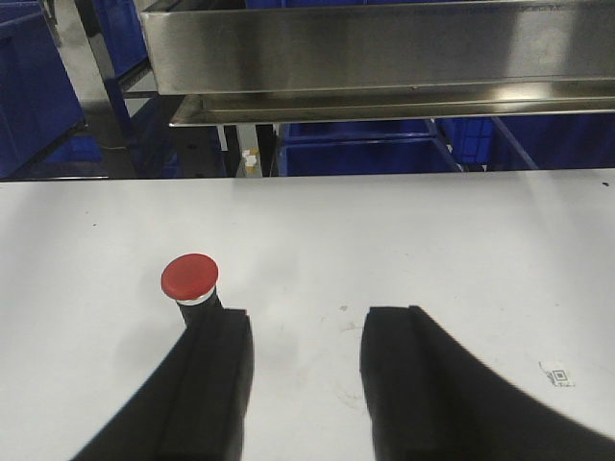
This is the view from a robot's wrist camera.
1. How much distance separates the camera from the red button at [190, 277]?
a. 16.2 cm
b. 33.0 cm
b
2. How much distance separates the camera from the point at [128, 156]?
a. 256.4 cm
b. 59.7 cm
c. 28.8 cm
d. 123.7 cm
b
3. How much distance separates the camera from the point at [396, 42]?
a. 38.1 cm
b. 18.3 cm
a
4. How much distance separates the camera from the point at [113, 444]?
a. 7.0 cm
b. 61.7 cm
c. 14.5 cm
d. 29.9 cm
a
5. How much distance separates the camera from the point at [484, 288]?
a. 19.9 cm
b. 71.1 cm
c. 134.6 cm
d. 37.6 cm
d
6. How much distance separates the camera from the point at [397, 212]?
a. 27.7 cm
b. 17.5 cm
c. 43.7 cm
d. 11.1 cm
c
